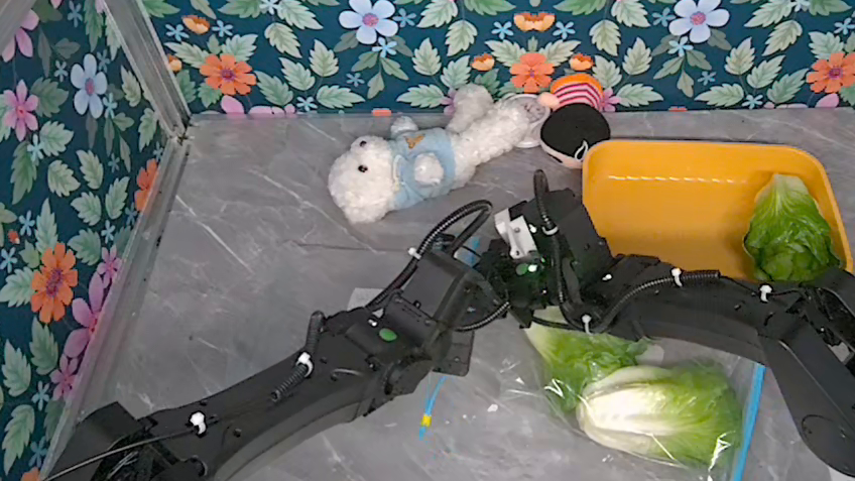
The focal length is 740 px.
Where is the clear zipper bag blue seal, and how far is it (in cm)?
(684, 409), 82.3 cm
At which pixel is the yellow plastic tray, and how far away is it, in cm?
(682, 200), 110.8 cm
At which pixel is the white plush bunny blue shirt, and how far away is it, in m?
(369, 177), 1.045 m
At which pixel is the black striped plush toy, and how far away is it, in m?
(575, 118), 1.134 m
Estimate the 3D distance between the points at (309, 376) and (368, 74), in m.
0.723
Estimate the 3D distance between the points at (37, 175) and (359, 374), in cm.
59.0
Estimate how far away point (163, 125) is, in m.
1.245
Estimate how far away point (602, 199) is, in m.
1.104
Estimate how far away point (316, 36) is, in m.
1.145
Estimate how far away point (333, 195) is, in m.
1.056
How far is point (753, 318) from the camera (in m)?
0.569
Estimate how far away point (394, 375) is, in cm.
61.9
